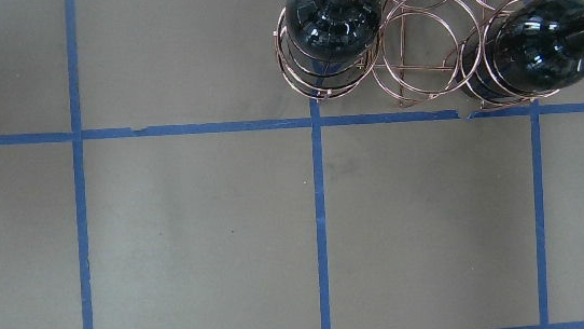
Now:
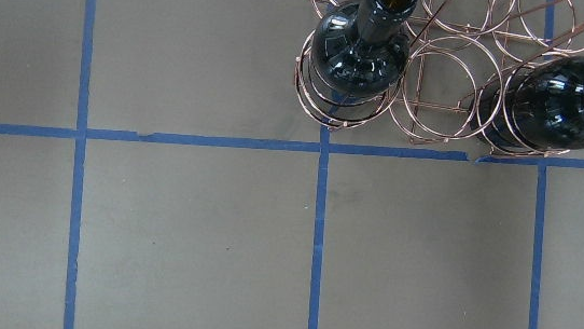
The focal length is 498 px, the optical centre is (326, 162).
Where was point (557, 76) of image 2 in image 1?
[532, 17]
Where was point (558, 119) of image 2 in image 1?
[538, 60]
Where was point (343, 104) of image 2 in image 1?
[326, 74]
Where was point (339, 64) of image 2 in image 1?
[314, 31]
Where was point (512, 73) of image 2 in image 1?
[489, 22]
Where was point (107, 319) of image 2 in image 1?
[124, 313]
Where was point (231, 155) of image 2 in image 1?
[225, 140]
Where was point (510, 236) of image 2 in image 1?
[509, 188]
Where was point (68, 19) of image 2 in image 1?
[50, 25]
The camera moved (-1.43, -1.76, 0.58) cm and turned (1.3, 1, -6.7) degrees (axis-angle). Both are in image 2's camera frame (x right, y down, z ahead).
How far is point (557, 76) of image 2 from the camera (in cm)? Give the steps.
Same point in image 1: (532, 17)
Lens distortion: small
Without the rotation = (532, 17) rotated by (-1.3, -1, 6.7) degrees = (535, 54)
Parallax in x = 535 - 557 = -22 px
Pixels from centre = 535 - 326 = 209 px
Depth = (focal length · move right - pixels from centre · move ahead) / parallax = (498 · (-1.43) - 209 · 0.58) / (-22) = (-712.14 - 121.22) / (-22) = -833.36 / (-22) = 37.9 cm
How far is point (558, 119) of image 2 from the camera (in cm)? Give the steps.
Same point in image 1: (538, 60)
Lens distortion: small
Without the rotation = (538, 60) rotated by (-1.3, -1, 6.7) degrees = (537, 97)
Parallax in y = 97 - 119 = -22 px
Pixels from centre = 97 - 162 = -65 px
Depth = (focal length · move down - pixels from centre · move ahead) / parallax = (498 · (-1.76) - (-65) · 0.58) / (-22) = (-876.48 - (-37.7)) / (-22) = -838.78 / (-22) = 38.1 cm
